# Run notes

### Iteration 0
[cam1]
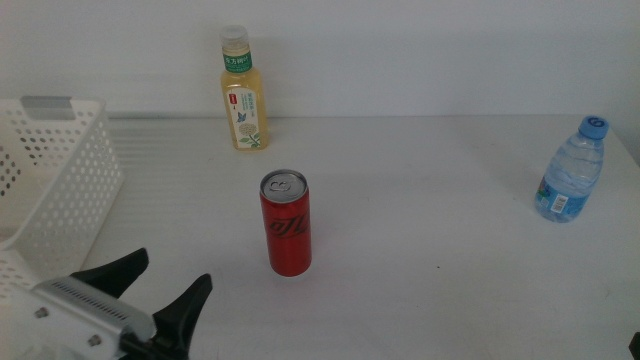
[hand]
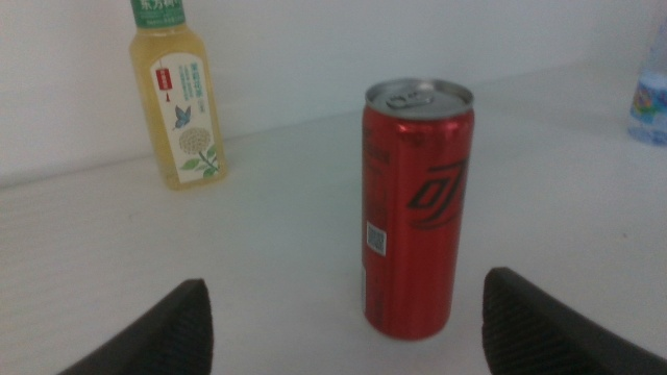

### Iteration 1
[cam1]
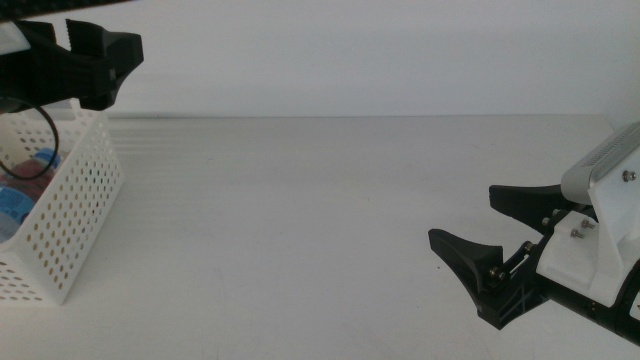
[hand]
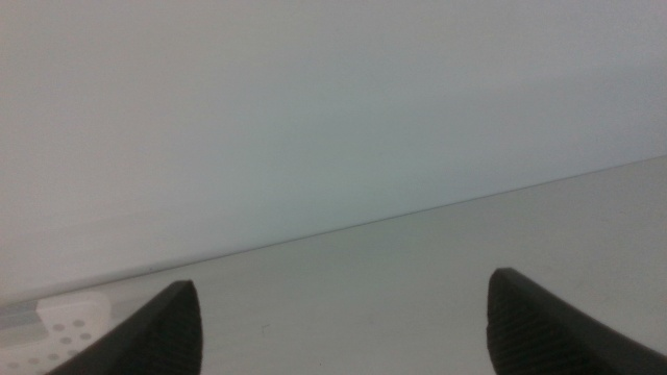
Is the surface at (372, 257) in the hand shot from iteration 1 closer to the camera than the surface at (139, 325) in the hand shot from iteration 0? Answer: Nope
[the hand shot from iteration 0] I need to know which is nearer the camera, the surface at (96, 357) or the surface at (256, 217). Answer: The surface at (96, 357)
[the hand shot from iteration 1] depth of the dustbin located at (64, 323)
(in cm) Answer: 44.7 centimeters
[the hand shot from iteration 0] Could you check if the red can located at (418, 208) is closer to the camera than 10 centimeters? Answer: Nope
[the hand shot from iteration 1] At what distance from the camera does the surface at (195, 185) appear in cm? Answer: 57.7 centimeters
